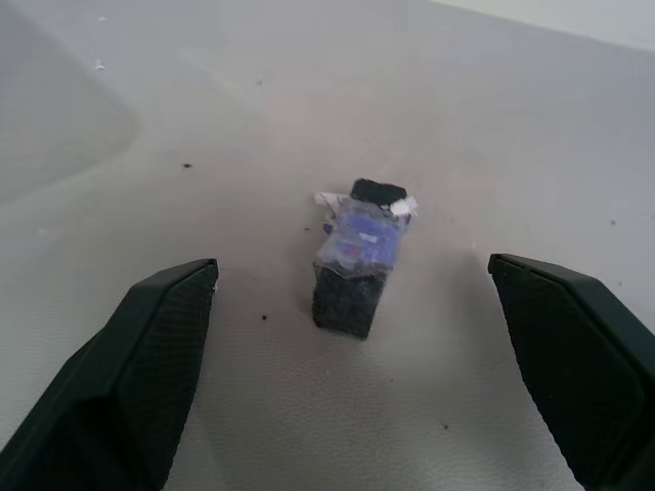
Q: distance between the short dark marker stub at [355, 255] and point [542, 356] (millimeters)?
The estimated distance from point [542, 356] to the short dark marker stub at [355, 255] is 42 mm.
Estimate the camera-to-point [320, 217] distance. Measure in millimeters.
The distance between the lens and point [320, 217] is 120 mm.
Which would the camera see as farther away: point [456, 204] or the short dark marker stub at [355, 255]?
Comparing the short dark marker stub at [355, 255] and point [456, 204], the more distant object is point [456, 204].
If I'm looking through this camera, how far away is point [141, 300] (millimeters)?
Point [141, 300] sits 70 mm from the camera.
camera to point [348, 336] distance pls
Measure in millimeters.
The depth of point [348, 336] is 98 mm.
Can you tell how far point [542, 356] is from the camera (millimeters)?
The distance between the lens and point [542, 356] is 79 mm.
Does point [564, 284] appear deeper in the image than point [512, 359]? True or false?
False.
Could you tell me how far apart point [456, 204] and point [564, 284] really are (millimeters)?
The distance from point [456, 204] to point [564, 284] is 56 mm.
